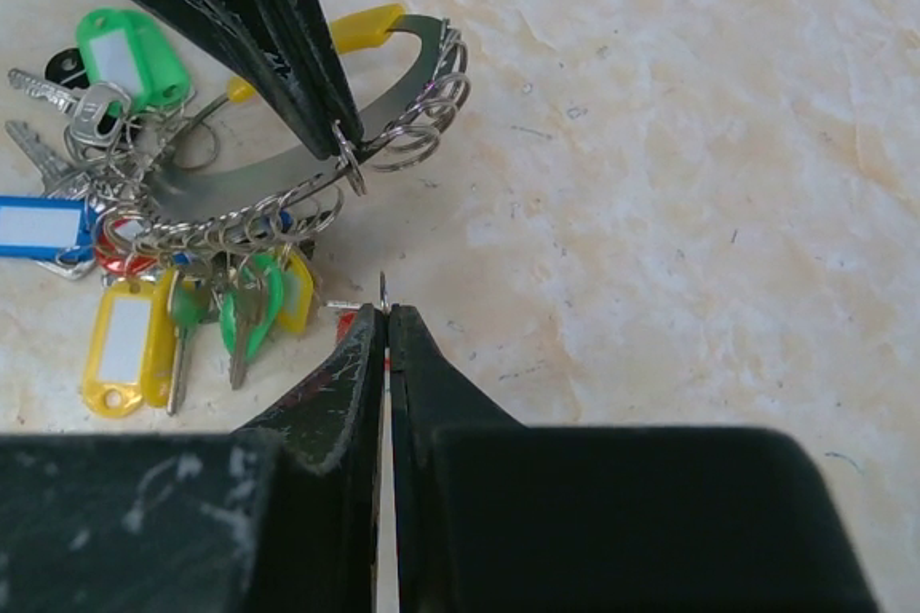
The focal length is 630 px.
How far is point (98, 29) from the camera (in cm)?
24.9
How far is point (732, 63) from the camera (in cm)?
31.4
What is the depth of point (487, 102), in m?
0.280
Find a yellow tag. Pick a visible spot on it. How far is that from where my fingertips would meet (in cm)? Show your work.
Where the fingertips would meet: pixel (393, 320), depth ≈ 14.9 cm
Yellow tag: pixel (126, 374), depth ≈ 21.7 cm
Ahead = object depth − fingertip depth = 21.7 − 14.9 = 6.8 cm
Right of the fingertips ≈ -9.5 cm
Down from the fingertips ≈ 2.8 cm
Distance = √(ahead² + right² + down²) = √(6.8² + (-9.5)² + 2.8²) = 12.0 cm
